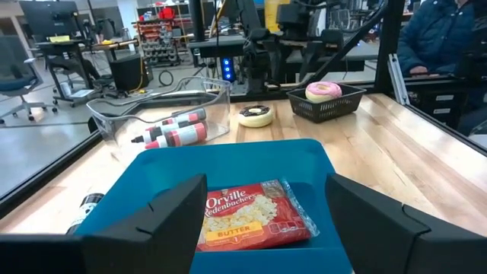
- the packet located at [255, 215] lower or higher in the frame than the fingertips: lower
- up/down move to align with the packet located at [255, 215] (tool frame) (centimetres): 12.6 down
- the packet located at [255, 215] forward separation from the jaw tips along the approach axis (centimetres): 14.4
